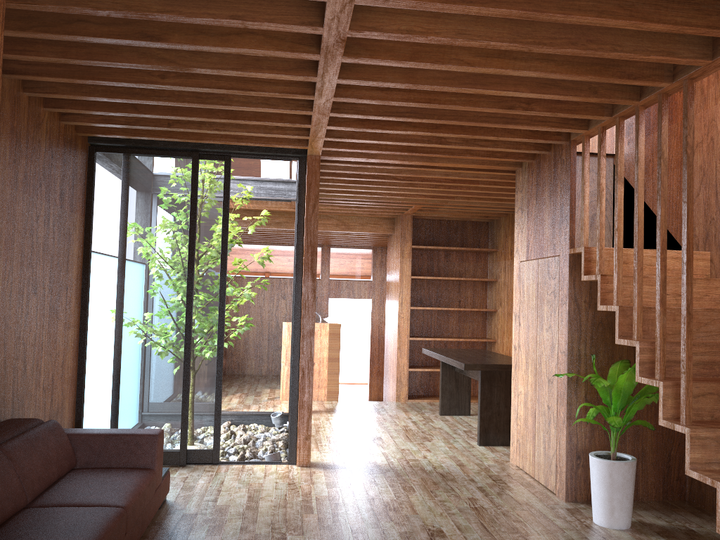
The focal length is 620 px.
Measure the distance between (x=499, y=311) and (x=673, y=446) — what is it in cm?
378

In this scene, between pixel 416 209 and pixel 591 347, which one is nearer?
pixel 591 347

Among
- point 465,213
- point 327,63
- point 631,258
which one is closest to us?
point 327,63

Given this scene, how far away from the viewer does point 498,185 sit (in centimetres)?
565

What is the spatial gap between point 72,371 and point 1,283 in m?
1.27

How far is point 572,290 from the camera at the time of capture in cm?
397

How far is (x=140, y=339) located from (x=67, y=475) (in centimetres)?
148

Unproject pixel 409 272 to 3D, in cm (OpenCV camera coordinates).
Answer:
(48, -1, 768)

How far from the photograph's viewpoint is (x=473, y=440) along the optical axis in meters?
5.58

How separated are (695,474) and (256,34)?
268 centimetres

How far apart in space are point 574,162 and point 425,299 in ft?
14.0

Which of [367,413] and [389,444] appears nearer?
[389,444]

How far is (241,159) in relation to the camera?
6.67 metres

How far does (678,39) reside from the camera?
2.65m

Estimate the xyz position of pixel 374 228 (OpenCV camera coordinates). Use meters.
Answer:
(0.05, -0.58, 8.09)

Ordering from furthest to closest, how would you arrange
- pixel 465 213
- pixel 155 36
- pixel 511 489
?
pixel 465 213
pixel 511 489
pixel 155 36

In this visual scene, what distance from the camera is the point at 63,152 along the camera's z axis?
157 inches

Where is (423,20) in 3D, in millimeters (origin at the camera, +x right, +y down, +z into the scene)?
(215, -1018, 2510)

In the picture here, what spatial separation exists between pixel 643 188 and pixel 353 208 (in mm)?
4349

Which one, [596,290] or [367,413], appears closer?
[596,290]

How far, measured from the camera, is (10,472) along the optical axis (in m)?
2.61

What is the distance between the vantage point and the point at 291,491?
397 cm

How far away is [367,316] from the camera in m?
12.3
